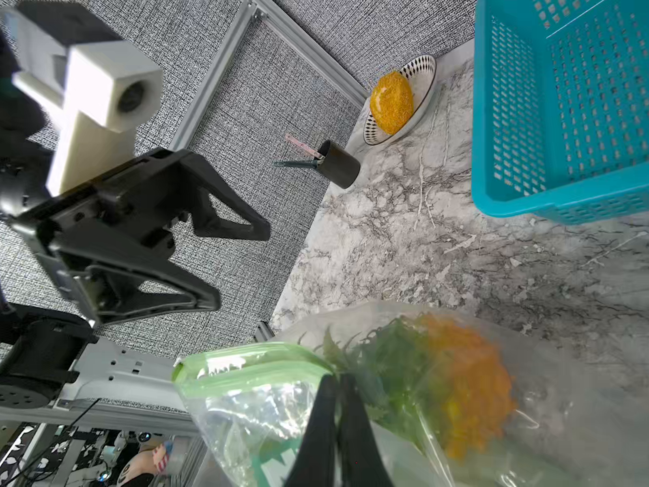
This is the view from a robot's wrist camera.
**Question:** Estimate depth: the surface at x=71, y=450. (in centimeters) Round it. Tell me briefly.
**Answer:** The surface at x=71, y=450 has a depth from the camera of 75cm.

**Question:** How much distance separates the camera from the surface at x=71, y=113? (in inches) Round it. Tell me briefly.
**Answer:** In this image, the depth of the surface at x=71, y=113 is roughly 5in.

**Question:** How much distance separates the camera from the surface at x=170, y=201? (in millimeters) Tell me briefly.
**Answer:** The surface at x=170, y=201 is at a depth of 204mm.

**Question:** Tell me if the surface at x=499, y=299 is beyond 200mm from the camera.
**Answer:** yes

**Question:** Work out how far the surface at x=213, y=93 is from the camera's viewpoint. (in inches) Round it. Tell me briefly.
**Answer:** The estimated depth of the surface at x=213, y=93 from the camera is 28in.

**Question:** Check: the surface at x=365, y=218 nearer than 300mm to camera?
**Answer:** no

